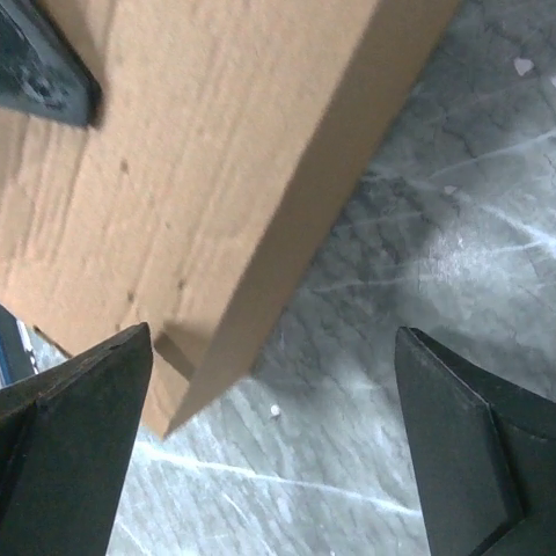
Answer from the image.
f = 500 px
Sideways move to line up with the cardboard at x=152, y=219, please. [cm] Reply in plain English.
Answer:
The side offset from the fingertips to the cardboard at x=152, y=219 works out to 3.3 cm to the left.
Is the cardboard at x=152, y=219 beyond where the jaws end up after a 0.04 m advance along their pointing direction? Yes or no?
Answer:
No.
